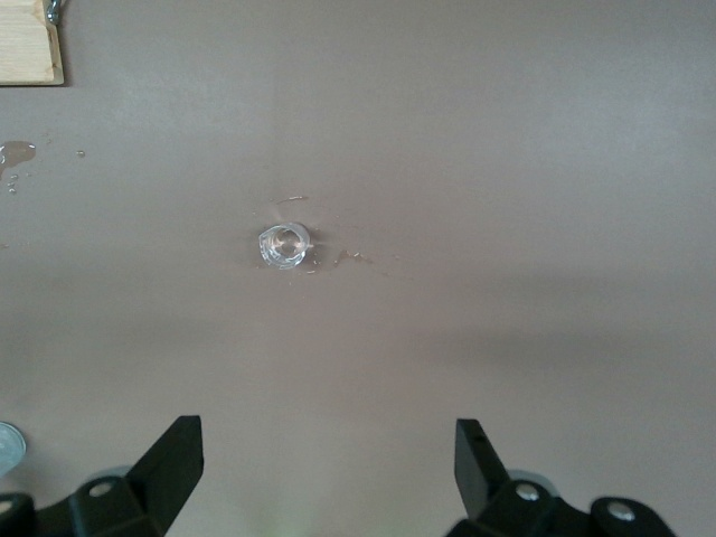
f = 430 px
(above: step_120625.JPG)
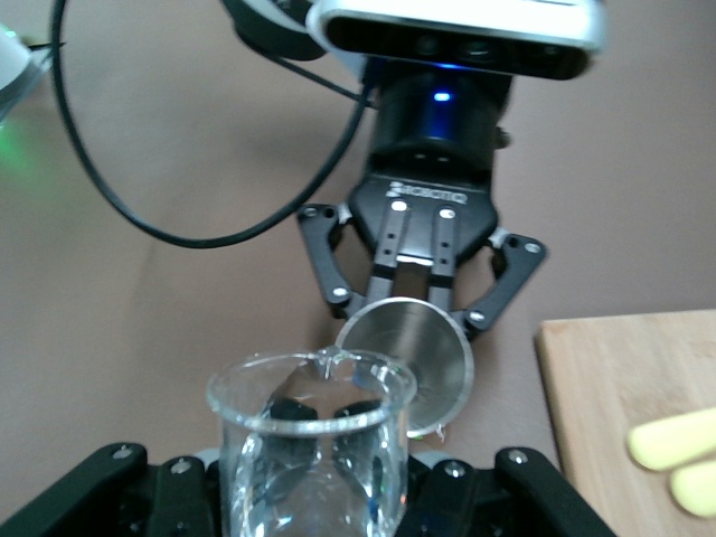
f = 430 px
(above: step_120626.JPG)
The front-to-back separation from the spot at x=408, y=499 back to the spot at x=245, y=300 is 24.1 cm.
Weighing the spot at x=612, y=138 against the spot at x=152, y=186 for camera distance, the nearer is the spot at x=612, y=138.
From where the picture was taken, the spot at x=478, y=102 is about 21.5 cm away.
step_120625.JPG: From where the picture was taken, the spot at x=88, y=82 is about 48.9 cm away.
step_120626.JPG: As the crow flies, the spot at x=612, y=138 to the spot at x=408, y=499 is 38.6 cm.
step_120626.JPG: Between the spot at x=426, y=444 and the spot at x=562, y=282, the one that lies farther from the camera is the spot at x=562, y=282.
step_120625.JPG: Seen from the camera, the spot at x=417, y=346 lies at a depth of 55.3 cm.
